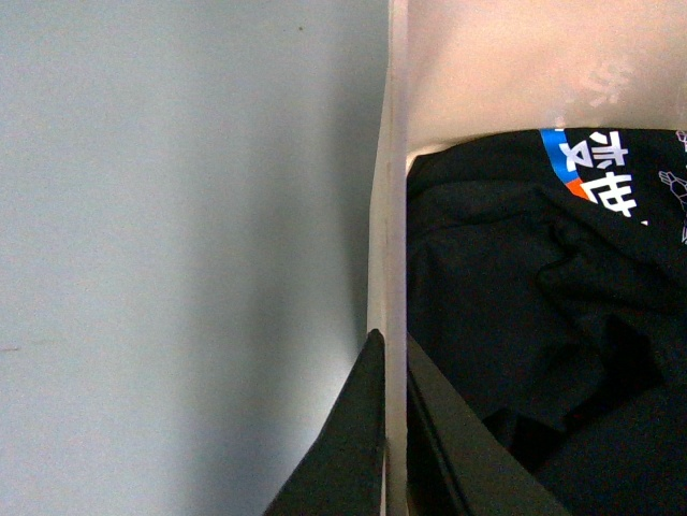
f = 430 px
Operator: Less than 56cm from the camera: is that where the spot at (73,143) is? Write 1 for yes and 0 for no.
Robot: 1
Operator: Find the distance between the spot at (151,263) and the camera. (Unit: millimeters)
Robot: Somewhere near 312mm.
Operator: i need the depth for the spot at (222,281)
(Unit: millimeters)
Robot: Approximately 311mm.
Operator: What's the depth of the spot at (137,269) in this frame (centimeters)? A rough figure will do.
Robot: About 31cm from the camera.
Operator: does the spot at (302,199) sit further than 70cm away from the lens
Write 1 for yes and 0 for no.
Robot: 0
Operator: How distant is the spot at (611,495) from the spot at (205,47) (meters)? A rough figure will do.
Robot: Around 0.39m.
